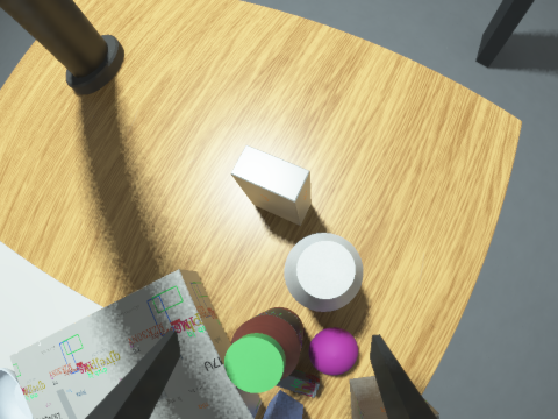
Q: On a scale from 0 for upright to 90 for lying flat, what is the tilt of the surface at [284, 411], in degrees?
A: 0
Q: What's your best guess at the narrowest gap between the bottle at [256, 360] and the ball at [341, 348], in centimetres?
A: 0.6
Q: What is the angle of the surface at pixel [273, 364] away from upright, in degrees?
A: 90
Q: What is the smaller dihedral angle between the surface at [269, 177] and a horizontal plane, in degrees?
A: 0
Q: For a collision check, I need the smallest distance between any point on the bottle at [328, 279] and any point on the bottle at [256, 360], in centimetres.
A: 1.5
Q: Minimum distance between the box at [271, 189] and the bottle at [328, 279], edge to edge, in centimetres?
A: 2.2
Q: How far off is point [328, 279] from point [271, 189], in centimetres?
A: 7.3
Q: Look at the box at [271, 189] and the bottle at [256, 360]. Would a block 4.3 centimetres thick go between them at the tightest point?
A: yes
